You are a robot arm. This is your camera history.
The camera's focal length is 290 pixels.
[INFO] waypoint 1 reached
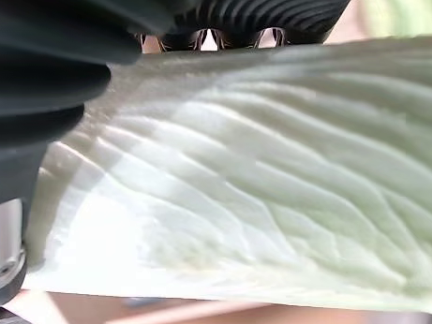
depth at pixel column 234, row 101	3.1 inches
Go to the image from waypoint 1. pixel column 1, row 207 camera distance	2.7 inches
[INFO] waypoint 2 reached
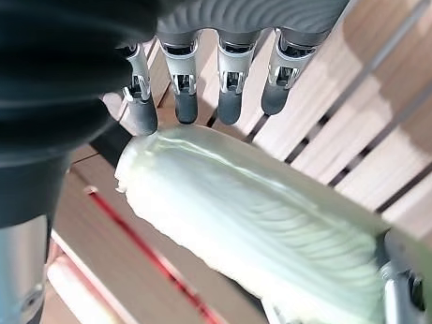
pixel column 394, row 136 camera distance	19.5 inches
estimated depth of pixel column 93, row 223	16.3 inches
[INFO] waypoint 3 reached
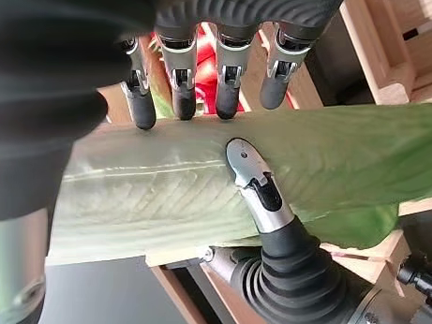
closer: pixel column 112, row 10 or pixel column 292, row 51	pixel column 112, row 10
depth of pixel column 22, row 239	2.8 inches
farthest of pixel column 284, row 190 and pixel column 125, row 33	pixel column 284, row 190
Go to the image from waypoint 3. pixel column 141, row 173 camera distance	6.1 inches
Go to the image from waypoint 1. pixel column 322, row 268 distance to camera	3.2 inches
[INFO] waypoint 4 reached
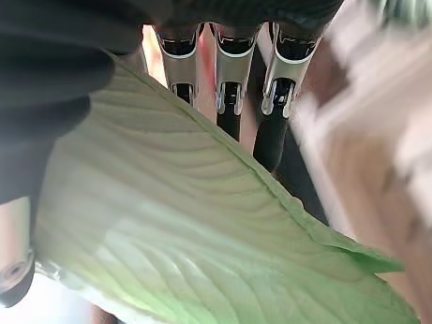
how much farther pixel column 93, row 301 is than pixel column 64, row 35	1.7 inches
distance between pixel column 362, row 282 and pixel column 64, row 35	4.5 inches
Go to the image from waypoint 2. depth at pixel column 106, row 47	2.5 inches
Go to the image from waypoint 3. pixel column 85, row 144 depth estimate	5.8 inches
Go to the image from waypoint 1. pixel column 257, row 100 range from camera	3.1 inches
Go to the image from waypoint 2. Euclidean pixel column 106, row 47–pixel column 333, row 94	20.3 inches
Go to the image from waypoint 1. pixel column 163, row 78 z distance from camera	3.3 inches
